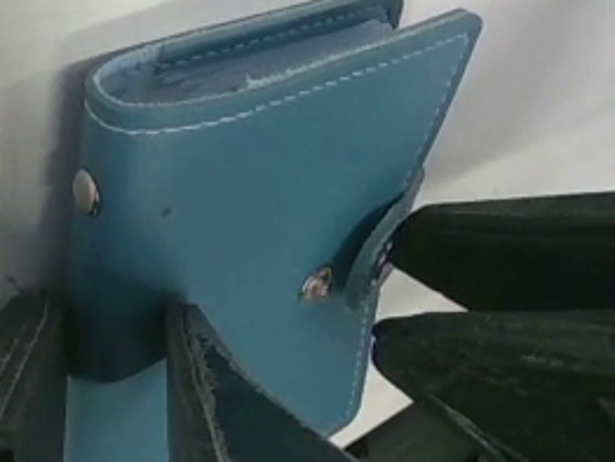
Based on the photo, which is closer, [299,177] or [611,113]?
[299,177]

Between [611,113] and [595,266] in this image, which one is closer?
[595,266]

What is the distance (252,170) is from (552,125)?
6.26 inches

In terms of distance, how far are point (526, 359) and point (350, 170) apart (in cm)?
4.2

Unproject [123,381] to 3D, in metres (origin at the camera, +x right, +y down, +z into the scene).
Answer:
(-0.031, 0.025, 0.151)

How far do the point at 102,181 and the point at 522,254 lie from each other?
9.1 centimetres

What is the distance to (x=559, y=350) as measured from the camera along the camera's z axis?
156 mm

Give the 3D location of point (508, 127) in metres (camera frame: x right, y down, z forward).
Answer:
(0.052, -0.027, 0.255)

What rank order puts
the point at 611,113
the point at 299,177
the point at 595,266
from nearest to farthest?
the point at 299,177 < the point at 595,266 < the point at 611,113

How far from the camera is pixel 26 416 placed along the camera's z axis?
9.4 cm

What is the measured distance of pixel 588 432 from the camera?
161mm

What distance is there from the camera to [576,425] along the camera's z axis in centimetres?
16.1

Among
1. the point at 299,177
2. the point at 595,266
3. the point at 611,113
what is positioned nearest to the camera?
the point at 299,177

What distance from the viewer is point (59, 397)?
0.443 feet

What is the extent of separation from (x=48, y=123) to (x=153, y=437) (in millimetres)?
67

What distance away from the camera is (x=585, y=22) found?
25.2 cm

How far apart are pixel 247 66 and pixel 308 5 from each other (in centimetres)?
2.3

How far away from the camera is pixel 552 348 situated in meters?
0.157

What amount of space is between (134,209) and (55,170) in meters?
0.016

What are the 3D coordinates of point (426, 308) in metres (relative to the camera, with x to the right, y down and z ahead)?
(0.033, 0.022, 0.279)

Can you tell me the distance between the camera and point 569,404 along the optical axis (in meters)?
0.160

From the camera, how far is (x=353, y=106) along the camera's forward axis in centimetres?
15.1
